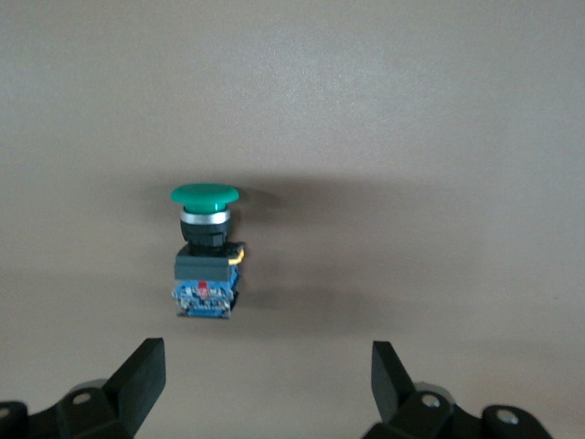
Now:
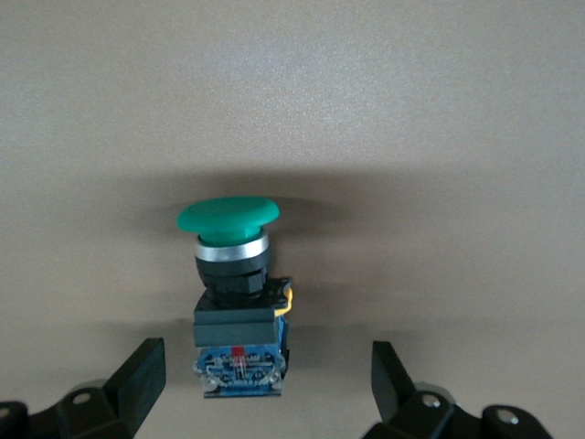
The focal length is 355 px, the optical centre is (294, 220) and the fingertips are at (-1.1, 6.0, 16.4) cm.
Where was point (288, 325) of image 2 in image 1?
[240, 276]
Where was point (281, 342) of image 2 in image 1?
[233, 284]
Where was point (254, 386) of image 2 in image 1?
[211, 310]
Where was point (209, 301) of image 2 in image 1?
[187, 251]
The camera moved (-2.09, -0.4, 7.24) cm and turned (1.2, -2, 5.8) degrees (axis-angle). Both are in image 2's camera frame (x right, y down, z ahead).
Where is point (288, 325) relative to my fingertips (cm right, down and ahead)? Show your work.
Match in image 1: (240, 276)
Lens distortion: small
Without the rotation = (240, 276) rotated by (-1.2, 2, -5.8) degrees = (259, 288)
Disparity in y = 288 - 325 = -37 px
Pixels from centre = 288 - 220 = 68 px
Depth = (focal length × move down - pixels from centre × move ahead) / disparity = (355 × (-0.4) - 68 × 7.24) / (-37) = (-142 - 492.32) / (-37) = -634.32 / (-37) = 17.1 cm
Right of the camera = (x - centre x) × depth / focal length = (288 - 294) × 17.1 / 355 = -0.3 cm
Down from the camera = (y - centre y) × depth / focal length = (325 - 220) × 17.1 / 355 = 5.1 cm
From the fingertips = (right, down, depth) - fingertips = (-0.3, 5.1, 17.1) - (-1.1, 6.0, 16.4) = (0.8, -0.9, 0.7) cm
Between the fingers? maybe
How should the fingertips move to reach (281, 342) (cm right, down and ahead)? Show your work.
Match in image 1: (233, 284)
Lens distortion: small
Without the rotation = (233, 284) rotated by (-1.2, 2, -5.8) degrees = (253, 297)
Disparity in y = 297 - 342 = -45 px
Pixels from centre = 297 - 220 = 77 px
Depth = (focal length × move down - pixels from centre × move ahead) / disparity = (355 × (-0.4) - 77 × 7.24) / (-45) = (-142 - 557.48) / (-45) = -699.48 / (-45) = 15.5 cm
Right of the camera = (x - centre x) × depth / focal length = (281 - 294) × 15.5 / 355 = -0.6 cm
Down from the camera = (y - centre y) × depth / focal length = (342 - 220) × 15.5 / 355 = 5.3 cm
From the fingertips = (right, down, depth) - fingertips = (-0.6, 5.3, 15.5) - (-1.1, 6.0, 16.4) = (0.5, -0.7, -0.9) cm
Between the fingers? yes
